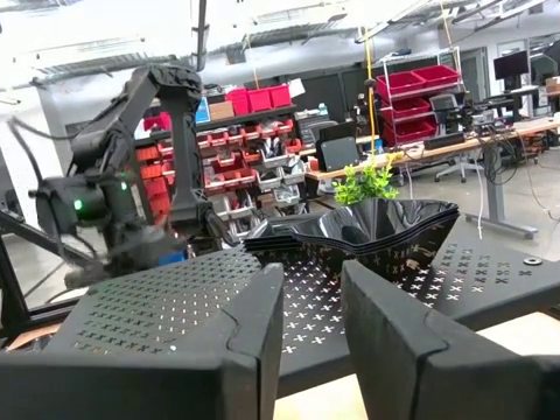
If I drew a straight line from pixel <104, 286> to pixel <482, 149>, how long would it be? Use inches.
113.1 inches.
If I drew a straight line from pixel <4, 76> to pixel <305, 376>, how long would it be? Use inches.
215.9 inches.
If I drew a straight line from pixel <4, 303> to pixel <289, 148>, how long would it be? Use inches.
74.5 inches.
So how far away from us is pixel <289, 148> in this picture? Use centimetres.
236.9 centimetres.
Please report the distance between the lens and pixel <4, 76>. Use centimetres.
429.3 centimetres.
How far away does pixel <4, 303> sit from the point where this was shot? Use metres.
0.641 metres.
